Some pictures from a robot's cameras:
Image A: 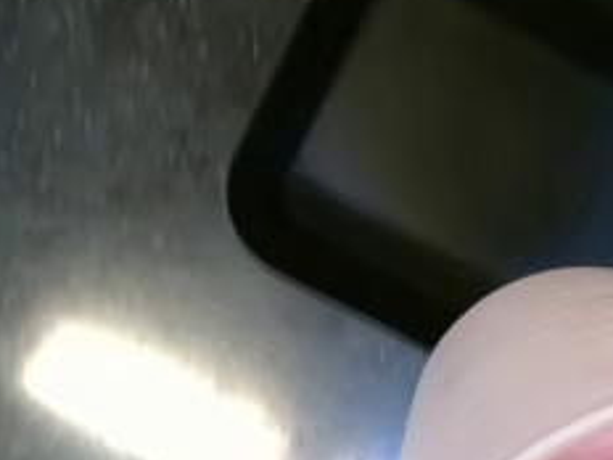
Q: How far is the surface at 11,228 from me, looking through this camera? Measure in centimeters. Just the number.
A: 24.3
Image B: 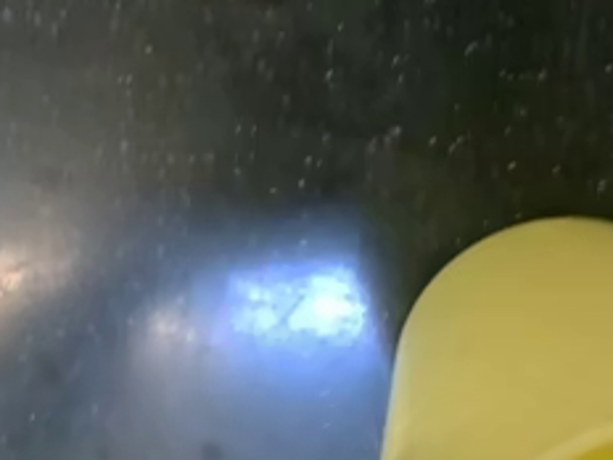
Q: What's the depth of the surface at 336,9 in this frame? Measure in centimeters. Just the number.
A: 14.1
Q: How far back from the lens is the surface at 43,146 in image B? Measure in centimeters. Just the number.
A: 14.7
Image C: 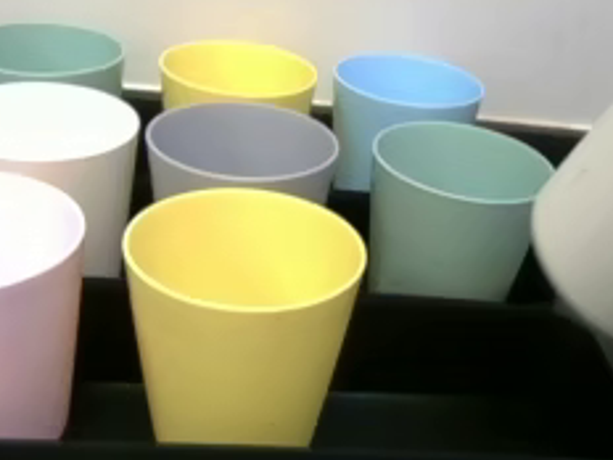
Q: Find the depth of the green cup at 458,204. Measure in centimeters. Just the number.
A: 33.6
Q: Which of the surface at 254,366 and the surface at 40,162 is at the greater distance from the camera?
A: surface at 40,162
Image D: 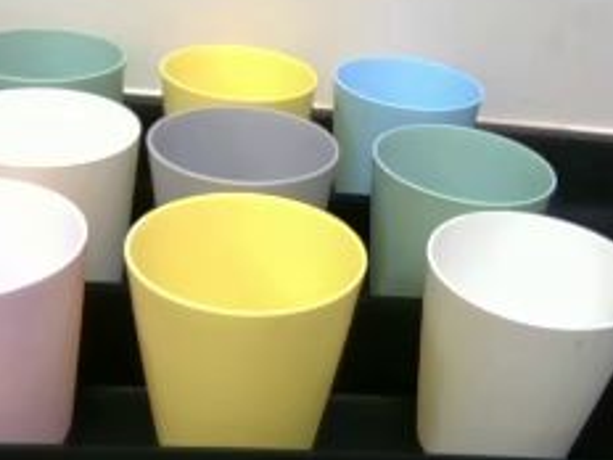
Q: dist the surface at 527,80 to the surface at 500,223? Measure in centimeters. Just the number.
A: 21.8
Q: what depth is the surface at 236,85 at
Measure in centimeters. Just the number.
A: 46.9
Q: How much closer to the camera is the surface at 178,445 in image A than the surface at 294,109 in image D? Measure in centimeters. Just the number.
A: 18.9
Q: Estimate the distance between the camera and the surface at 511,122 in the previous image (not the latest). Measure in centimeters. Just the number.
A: 51.9
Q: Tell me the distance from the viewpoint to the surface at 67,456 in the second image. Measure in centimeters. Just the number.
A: 16.2
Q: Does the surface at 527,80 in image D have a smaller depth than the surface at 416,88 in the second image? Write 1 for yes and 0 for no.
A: 0
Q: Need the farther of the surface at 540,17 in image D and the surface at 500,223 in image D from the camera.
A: surface at 540,17 in image D
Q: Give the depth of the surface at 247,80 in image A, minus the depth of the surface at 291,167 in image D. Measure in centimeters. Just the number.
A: -14.8
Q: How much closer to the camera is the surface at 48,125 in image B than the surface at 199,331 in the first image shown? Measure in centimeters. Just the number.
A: 9.5
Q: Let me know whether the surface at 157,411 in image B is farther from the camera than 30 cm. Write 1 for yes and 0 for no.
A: 0
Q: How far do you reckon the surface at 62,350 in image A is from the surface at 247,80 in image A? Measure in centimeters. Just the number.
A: 9.2
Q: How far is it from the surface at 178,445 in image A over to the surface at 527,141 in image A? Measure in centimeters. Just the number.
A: 12.9
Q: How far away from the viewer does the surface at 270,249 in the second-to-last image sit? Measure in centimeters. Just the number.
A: 31.1
